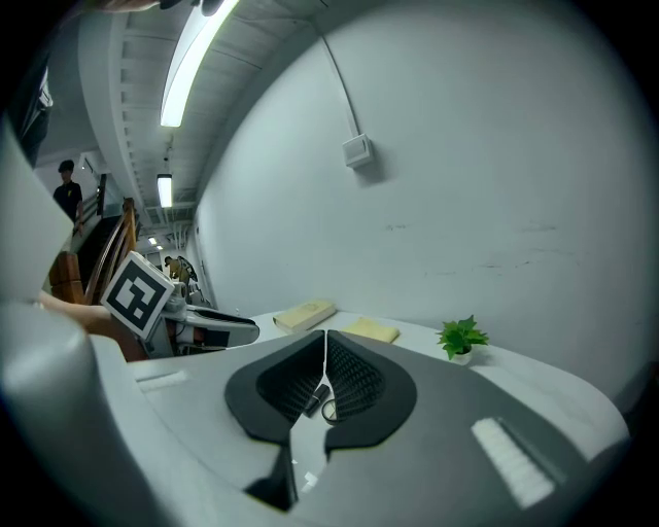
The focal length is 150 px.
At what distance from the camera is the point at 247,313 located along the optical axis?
1445mm

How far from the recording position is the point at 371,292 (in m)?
0.553

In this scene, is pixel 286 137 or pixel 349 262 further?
pixel 286 137

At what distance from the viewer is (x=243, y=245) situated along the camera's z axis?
1166 millimetres

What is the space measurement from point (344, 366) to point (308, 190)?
671 mm

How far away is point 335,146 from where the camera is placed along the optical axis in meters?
0.516

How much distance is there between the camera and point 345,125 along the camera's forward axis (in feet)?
1.538

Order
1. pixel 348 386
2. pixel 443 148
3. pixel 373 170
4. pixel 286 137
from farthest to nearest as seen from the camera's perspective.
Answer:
1. pixel 286 137
2. pixel 373 170
3. pixel 443 148
4. pixel 348 386

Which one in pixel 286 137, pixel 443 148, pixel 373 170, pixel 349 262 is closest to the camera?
pixel 443 148

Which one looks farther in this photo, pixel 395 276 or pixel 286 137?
pixel 286 137

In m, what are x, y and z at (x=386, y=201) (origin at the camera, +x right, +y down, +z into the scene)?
(0.173, -0.182, 0.459)

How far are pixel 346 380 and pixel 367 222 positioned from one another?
0.490m

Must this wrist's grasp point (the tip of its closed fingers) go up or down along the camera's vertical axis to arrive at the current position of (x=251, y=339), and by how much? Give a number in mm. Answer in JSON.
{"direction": "down", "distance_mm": 58}

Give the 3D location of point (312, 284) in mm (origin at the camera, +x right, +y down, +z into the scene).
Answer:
(-93, 124, 734)

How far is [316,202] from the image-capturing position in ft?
2.041

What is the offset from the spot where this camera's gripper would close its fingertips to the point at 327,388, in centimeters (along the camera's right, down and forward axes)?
(-0.1, 21.6, 16.0)

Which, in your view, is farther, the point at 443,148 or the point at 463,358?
the point at 443,148

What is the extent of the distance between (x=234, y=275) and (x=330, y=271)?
1.306 m

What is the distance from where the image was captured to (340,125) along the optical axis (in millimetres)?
480

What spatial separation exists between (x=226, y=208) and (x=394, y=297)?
160.8 cm

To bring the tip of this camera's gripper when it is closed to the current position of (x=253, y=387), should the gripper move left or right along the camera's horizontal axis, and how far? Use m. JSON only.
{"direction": "left", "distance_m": 0.023}

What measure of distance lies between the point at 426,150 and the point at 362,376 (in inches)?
21.06

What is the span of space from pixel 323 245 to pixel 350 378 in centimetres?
58.6

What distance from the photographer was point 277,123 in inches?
26.64

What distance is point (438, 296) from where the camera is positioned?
414 mm

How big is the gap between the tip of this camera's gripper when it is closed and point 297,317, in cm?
50.2

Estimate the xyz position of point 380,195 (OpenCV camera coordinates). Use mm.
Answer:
(156, -205, 466)
